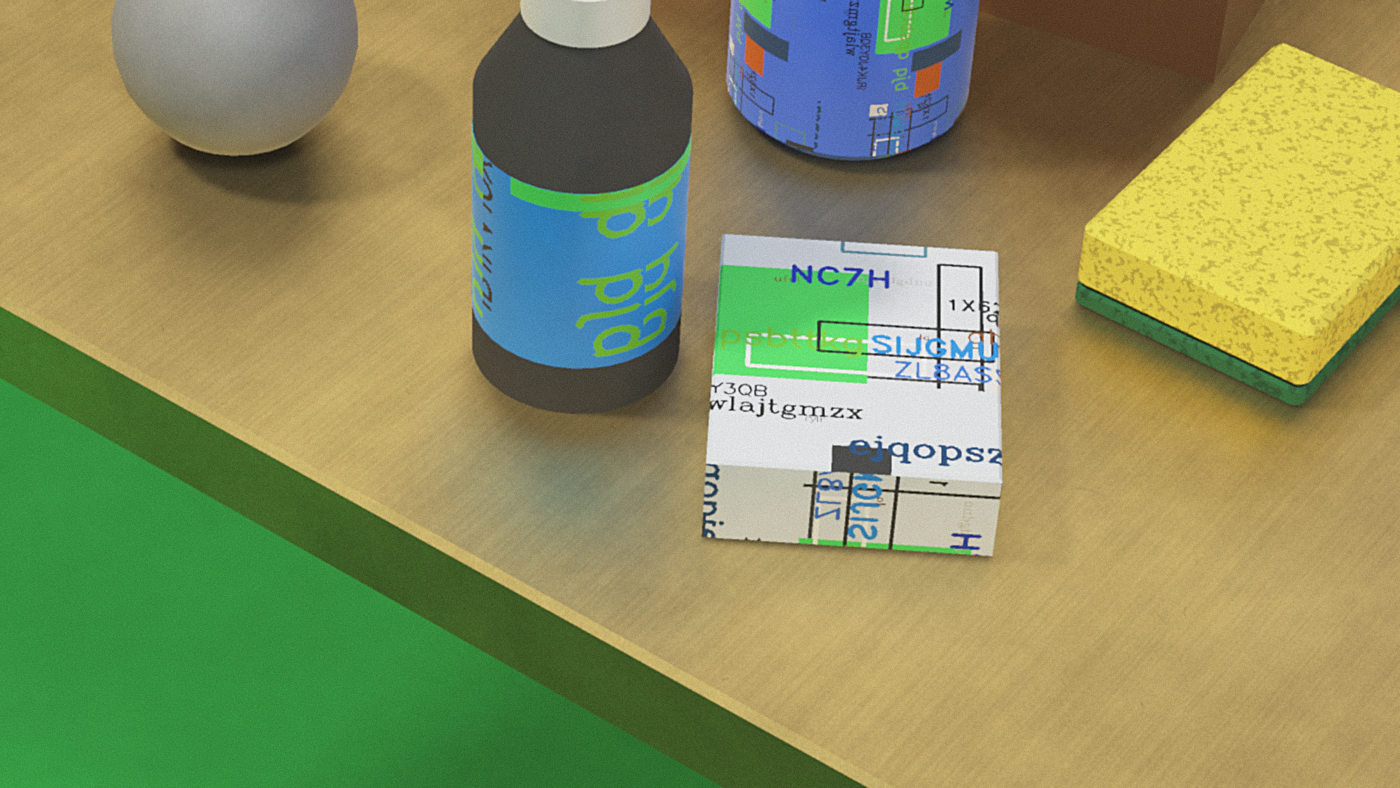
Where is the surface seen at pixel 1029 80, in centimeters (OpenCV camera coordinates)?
(9.1, -8.7, 99.8)

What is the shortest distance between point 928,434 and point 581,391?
0.294 ft

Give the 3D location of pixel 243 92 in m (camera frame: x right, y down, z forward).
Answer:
(-0.116, -0.077, 0.918)

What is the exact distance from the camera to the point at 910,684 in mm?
825

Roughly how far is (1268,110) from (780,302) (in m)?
0.155

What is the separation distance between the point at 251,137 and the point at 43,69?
0.275 feet

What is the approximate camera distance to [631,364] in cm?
88.2

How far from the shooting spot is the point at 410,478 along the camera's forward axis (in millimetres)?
868

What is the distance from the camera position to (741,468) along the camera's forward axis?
84.1cm

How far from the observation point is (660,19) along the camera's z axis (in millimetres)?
1011

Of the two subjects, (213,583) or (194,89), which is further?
(213,583)

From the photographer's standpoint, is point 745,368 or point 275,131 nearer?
point 745,368

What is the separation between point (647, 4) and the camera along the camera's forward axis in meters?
0.832

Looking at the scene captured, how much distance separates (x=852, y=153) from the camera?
95.8 centimetres

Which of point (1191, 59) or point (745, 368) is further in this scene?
point (1191, 59)

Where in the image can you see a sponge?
(1261,228)

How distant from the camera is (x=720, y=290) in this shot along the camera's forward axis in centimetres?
88.6

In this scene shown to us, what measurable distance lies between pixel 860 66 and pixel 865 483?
0.472ft
